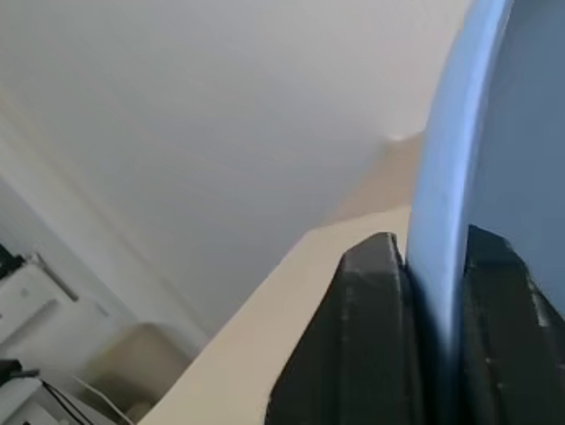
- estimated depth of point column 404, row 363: 6 centimeters.
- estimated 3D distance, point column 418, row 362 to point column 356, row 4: 80 centimeters.
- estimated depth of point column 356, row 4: 81 centimeters.
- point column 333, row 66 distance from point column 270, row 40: 10 centimeters.
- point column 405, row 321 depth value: 7 centimeters.
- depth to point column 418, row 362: 7 centimeters.
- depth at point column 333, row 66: 88 centimeters.
